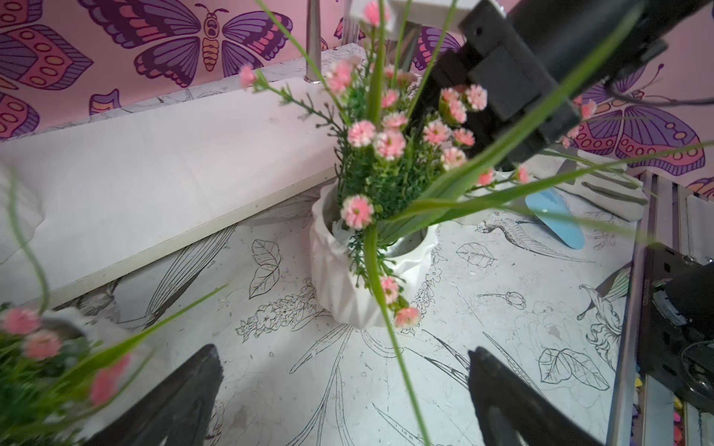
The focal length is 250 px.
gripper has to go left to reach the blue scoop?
No

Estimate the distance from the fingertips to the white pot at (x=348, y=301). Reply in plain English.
The gap is 92 millimeters.

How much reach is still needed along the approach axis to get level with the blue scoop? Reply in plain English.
Looks like 255 millimeters.

